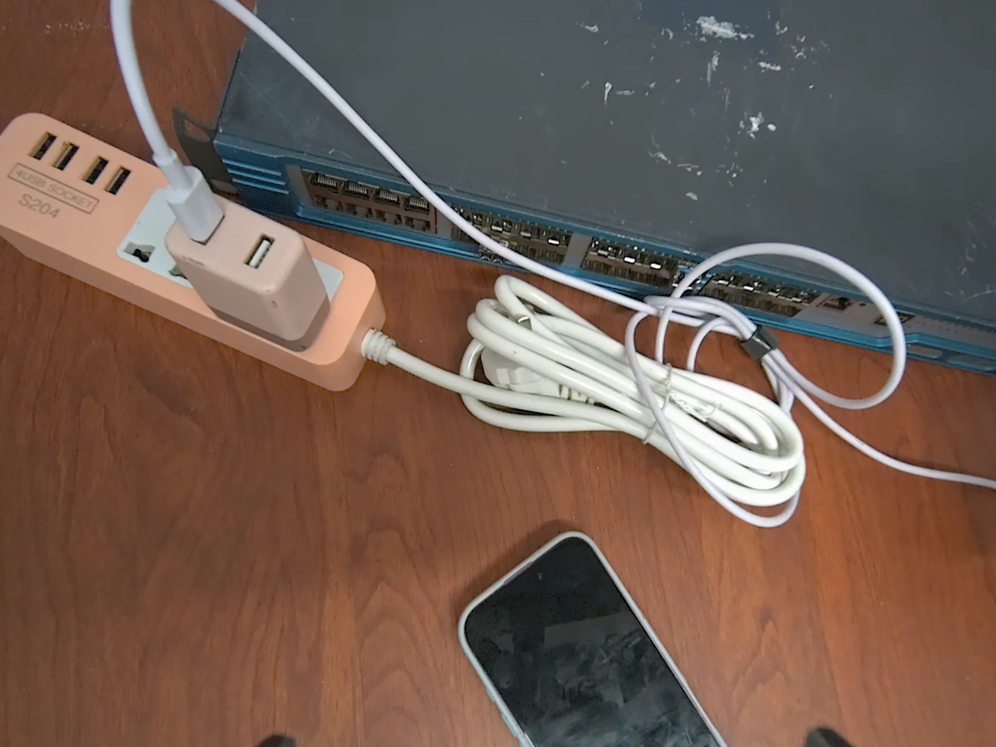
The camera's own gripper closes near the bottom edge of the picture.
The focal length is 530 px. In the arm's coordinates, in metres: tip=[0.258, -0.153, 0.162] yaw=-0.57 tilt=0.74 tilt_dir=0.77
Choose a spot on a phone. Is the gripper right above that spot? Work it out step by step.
Phone: pixel (616, 734)
Where the gripper would land: (494, 653)
Error right in the picture ≈ 0.054 m
Error up in the picture ≈ -0.033 m
Picture right, in the arm's axes = (cos(yaw), sin(yaw)) = (cos(-0.57), sin(-0.57)) = (0.842, -0.540)
Picture up, in the arm's axes = (-sin(yaw), cos(yaw)) = (0.540, 0.842)
Move = error right · picture right + error up · picture up = 0.054 · (0.842, -0.540) + (-0.033) · (0.540, 0.842) = (0.028, -0.057) m
Goal = tip + move = (0.258, -0.153) + (0.028, -0.057) = (0.286, -0.210) m
Length of the move = √(0.028² + (-0.057)²) = 0.064 m
Lined up (within 0.02 m)? 0.064 ≥ 0.02, so no
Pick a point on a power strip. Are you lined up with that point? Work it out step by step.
Power strip: pixel (64, 194)
Where the gripper would land: (494, 653)
Error right in the picture ≈ -0.180 m
Error up in the picture ≈ 0.173 m
Picture right, in the arm's axes = (cos(yaw), sin(yaw)) = (cos(-0.57), sin(-0.57)) = (0.842, -0.540)
Picture up, in the arm's axes = (-sin(yaw), cos(yaw)) = (0.540, 0.842)
Move = error right · picture right + error up · picture up = -0.180 · (0.842, -0.540) + 0.173 · (0.540, 0.842) = (-0.058, 0.243) m
Goal = tip + move = (0.258, -0.153) + (-0.058, 0.243) = (0.200, 0.090) m
Length of the move = √((-0.058)² + 0.243²) = 0.250 m
Lined up (within 0.02 m)? 0.250 ≥ 0.02, so no
